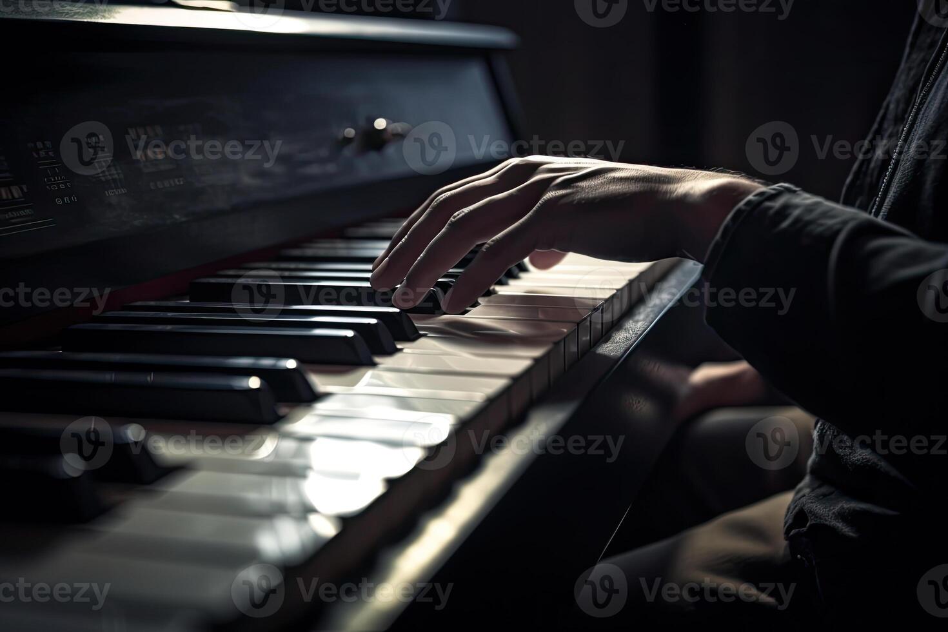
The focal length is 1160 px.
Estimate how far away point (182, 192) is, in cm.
41.4
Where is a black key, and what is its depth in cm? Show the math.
Pixel: (222, 343)
Endpoints: (66, 335), (367, 349)
Apparent size = sqrt((367 - 66)^2 + (349 - 335)^2) = 301 px
Actual size ≈ 8.8 cm
Distance from the camera = focal length * actual size / apparent size = 1160 * 8.8 / 301 = 33.9 cm
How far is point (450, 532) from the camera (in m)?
0.266
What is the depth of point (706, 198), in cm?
35.0
